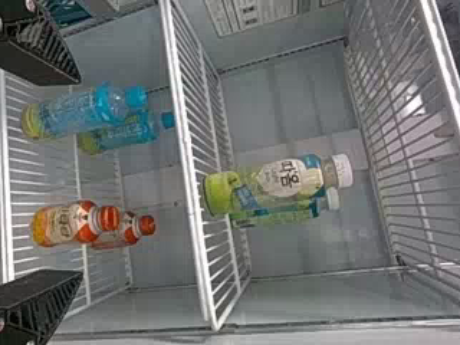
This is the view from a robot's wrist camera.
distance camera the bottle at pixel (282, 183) 15 inches
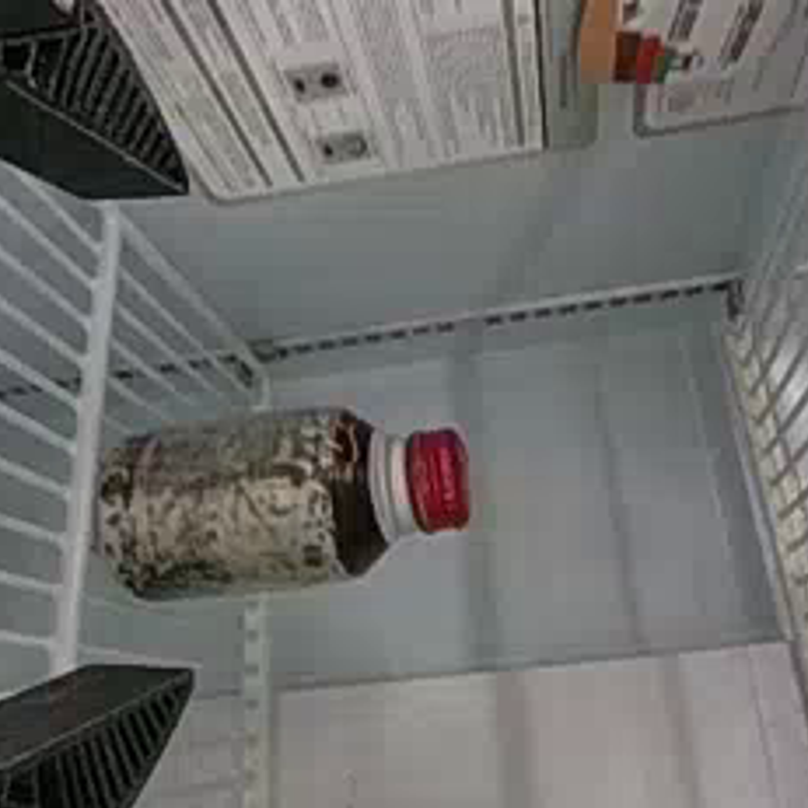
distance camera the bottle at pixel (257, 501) 10 inches
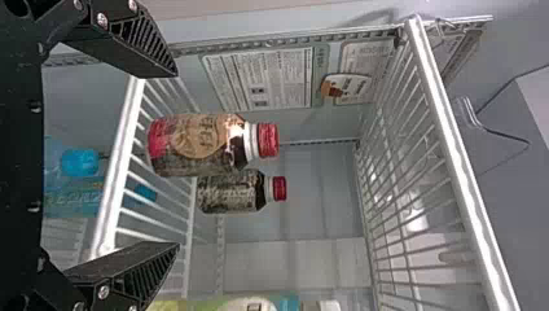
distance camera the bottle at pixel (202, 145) 11 inches
